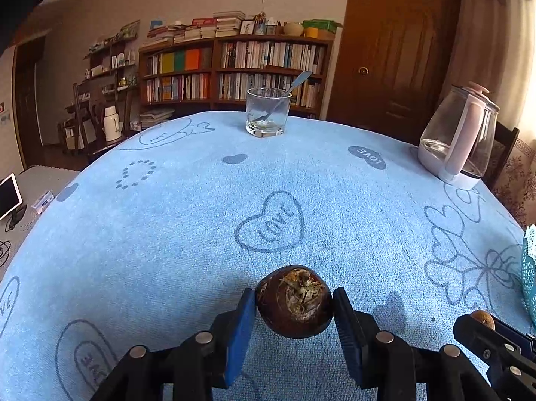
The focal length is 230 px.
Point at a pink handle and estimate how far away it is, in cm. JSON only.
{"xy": [459, 138], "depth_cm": 26.4}
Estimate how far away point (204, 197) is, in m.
0.215
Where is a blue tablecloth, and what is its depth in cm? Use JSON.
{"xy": [184, 231], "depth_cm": 18.1}
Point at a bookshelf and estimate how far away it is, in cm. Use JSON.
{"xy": [237, 71], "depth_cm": 132.7}
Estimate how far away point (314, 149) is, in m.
0.336
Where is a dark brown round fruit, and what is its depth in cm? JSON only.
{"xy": [295, 301], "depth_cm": 10.8}
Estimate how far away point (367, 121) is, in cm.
158.0
